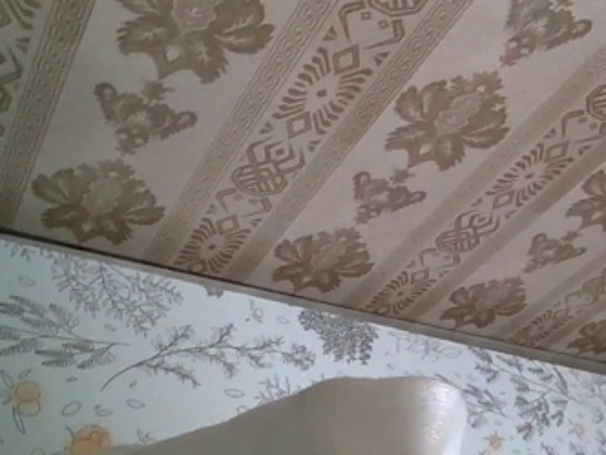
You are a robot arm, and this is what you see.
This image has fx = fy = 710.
Could you estimate how far the point at column 530, row 105 is from the camera?
About 366 millimeters
At what distance from the camera does the point at column 187, row 454 appear?
About 124 millimeters
What's the z-distance of the point at column 31, row 136 from the camera?
About 366 millimeters
Along the viewing direction, how far away is the point at column 240, row 446?
About 111 millimeters
The point at column 77, row 212 or the point at column 457, row 329, which one's closer?
The point at column 77, row 212
Length of the straight line joining the point at column 530, row 105 and the point at column 240, row 446?
About 302 millimeters
